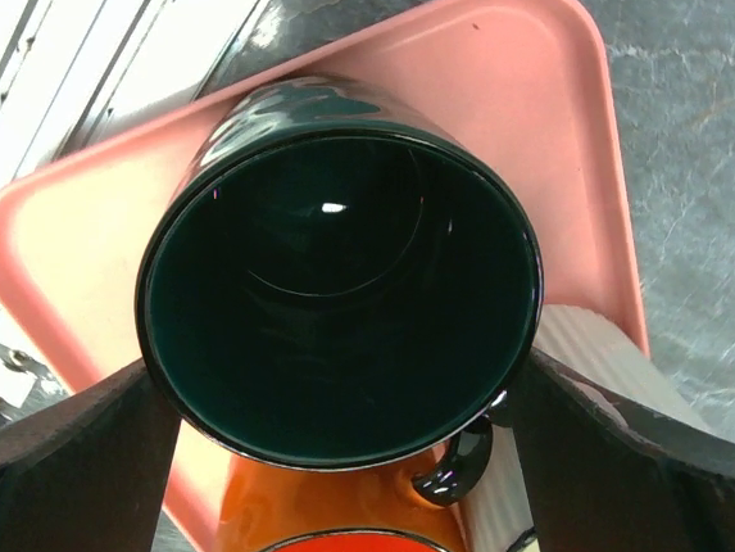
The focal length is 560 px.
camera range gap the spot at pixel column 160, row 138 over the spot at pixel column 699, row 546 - 113 mm
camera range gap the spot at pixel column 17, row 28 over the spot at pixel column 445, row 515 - 34 mm
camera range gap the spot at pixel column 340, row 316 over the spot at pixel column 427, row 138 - 77 mm
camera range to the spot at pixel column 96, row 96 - 196 mm
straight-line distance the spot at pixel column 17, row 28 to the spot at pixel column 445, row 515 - 232 mm
